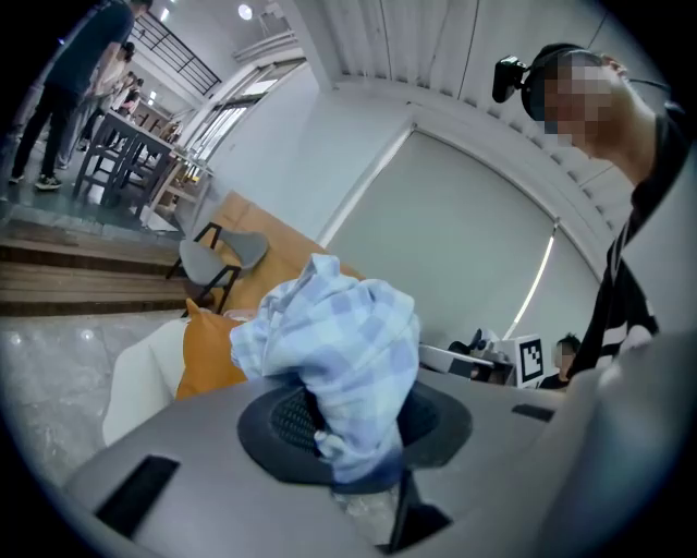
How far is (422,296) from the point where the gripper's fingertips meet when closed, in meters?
1.21

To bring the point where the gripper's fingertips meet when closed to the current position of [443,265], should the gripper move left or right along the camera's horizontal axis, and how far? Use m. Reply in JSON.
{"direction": "right", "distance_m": 0.717}

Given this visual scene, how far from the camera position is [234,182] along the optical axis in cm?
142.9

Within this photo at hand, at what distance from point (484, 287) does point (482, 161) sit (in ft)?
3.94

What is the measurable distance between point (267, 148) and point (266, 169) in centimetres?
32.4

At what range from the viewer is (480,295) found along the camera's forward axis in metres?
1.11

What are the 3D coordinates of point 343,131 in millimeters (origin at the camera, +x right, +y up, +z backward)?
(-64, 1383, -1216)

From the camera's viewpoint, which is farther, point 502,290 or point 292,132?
point 292,132

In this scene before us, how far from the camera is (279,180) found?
1304 mm

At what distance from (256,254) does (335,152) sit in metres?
1.10

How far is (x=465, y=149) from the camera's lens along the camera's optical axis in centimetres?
112.9

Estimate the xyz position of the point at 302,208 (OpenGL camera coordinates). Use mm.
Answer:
(-388, 576, -1233)

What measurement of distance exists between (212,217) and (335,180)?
4.287 ft

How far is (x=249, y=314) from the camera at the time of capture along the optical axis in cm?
101.4

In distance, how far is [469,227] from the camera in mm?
1145

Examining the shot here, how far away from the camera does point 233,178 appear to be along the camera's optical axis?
1442mm

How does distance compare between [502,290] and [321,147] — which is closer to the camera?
[502,290]

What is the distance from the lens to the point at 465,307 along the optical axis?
1.13 m

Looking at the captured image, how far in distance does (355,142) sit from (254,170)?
3.509ft

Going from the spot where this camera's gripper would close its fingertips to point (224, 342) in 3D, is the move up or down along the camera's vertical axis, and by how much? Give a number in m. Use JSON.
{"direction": "down", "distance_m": 0.145}

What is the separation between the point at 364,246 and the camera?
1292 millimetres

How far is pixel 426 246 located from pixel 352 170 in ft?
2.79

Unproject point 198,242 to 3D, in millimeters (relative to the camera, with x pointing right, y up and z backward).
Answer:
(-1275, 317, -1074)

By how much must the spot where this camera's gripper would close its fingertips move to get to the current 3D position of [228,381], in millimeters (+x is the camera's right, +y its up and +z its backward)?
(-388, -264, -282)
